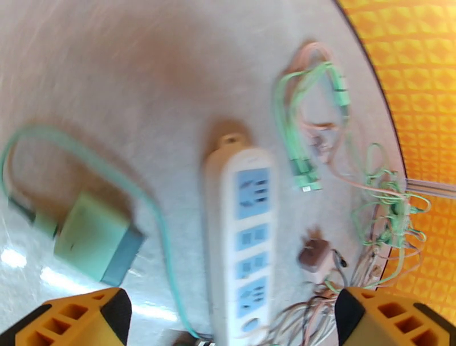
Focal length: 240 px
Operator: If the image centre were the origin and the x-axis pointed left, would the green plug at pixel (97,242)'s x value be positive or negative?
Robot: Positive
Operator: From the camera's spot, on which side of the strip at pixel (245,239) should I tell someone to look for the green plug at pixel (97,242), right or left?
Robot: Left
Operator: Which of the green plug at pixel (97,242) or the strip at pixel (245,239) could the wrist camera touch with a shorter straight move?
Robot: The green plug
